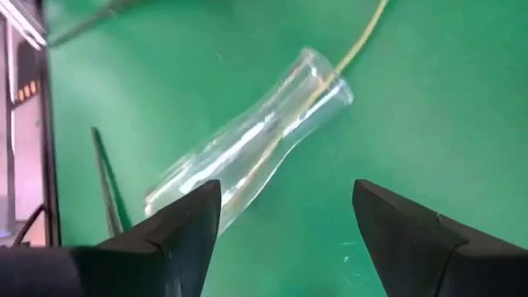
Distance, please: fingertips to the thin stem at (363, 41). Answer: 4.8 inches.
